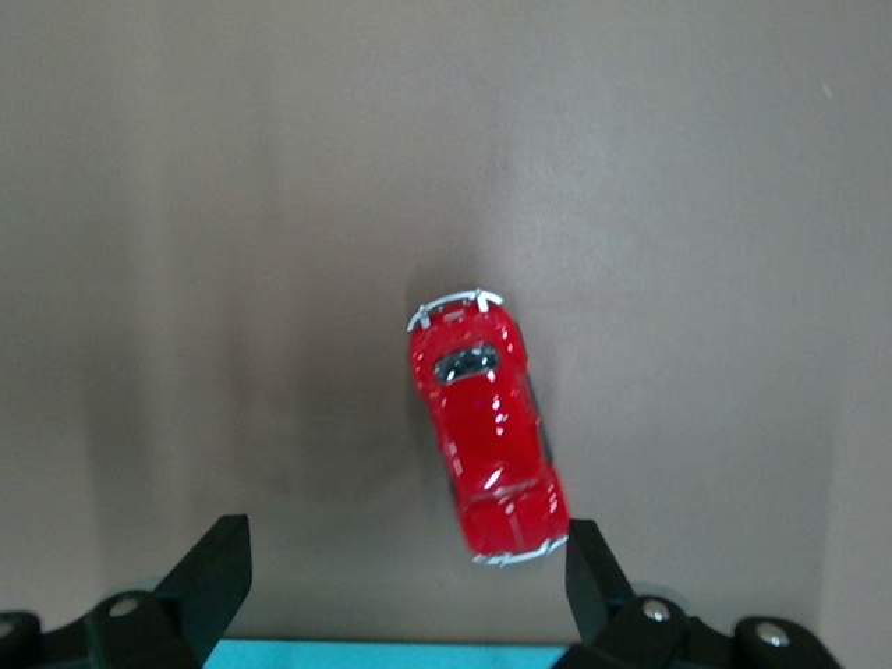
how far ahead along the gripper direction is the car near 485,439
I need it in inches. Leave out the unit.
1.7
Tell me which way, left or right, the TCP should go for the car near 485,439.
right
